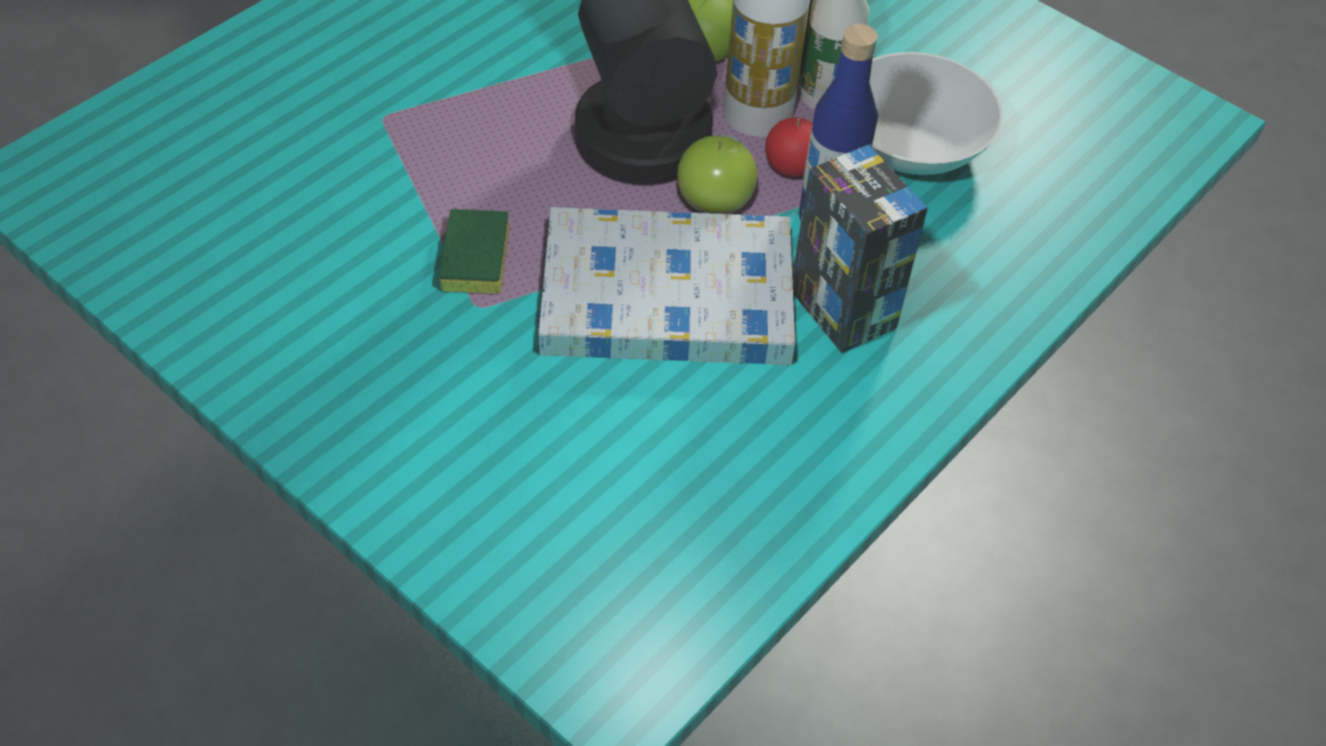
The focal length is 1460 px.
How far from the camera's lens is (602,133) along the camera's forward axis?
58.58 inches

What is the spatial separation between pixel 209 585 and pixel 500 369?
103.4cm

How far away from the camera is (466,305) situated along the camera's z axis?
54.67 inches

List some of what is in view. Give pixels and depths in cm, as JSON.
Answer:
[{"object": "book", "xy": [668, 287], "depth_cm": 137.0}, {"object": "box", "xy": [856, 247], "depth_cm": 126.3}]

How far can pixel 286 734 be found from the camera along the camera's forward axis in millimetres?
2036

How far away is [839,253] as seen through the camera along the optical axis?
1.29 m

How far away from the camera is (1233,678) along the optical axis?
214.0cm

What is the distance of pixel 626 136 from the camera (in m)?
1.48

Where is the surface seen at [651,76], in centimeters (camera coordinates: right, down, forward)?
(-1.1, -28.3, 139.0)

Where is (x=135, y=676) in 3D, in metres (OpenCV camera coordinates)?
(-0.753, 0.433, 2.080)

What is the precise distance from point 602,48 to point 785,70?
0.20m

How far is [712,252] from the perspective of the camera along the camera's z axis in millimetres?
1399

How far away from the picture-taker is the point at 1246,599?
2.22 m

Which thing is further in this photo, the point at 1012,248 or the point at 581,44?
the point at 581,44

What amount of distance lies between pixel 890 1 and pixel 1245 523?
1.12m

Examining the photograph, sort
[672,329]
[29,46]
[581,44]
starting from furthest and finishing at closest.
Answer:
[29,46] > [581,44] > [672,329]

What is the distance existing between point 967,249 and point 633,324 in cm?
36.0

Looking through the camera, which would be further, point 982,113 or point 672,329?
point 982,113
